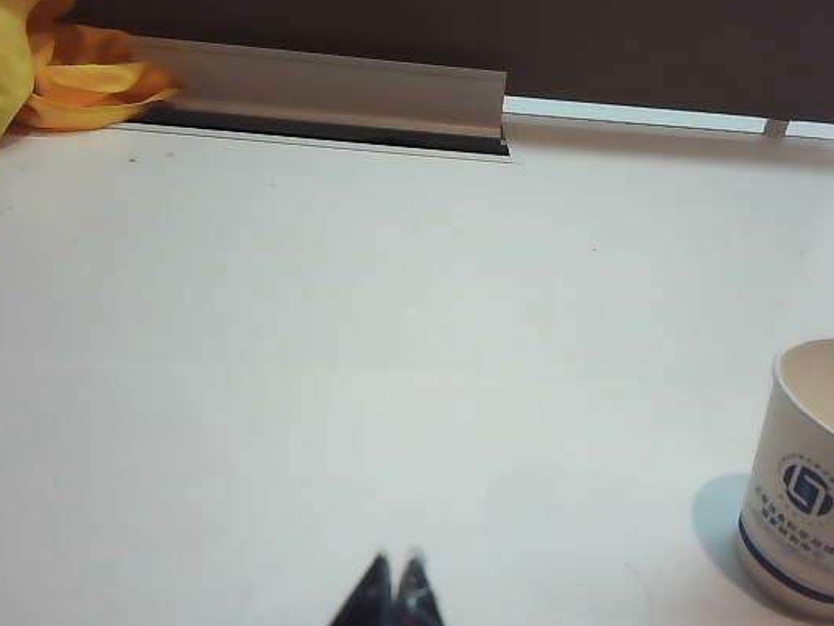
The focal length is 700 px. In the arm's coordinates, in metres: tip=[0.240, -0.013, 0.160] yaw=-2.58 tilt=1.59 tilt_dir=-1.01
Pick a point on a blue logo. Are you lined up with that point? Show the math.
Blue logo: pixel (808, 491)
Where the gripper would land if it went straight down: below the picture
Error right in the picture ≈ 0.129 m
Error up in the picture ≈ 0.119 m
Picture right, in the arm's axes = (cos(yaw), sin(yaw)) = (cos(-2.58), sin(-2.58)) = (-0.846, -0.533)
Picture up, in the arm's axes = (-sin(yaw), cos(yaw)) = (0.533, -0.846)
Move = error right × picture right + error up × picture up = 0.129 × (-0.846, -0.533) + 0.119 × (0.533, -0.846) = (-0.046, -0.169) m
New position = tip + move = (0.240, -0.013) + (-0.046, -0.169) = (0.194, -0.182) m
Length of the move = √((-0.046)² + (-0.169)²) = 0.175 m
Lined up (within 0.02 m)? 0.175 ≥ 0.02, so no
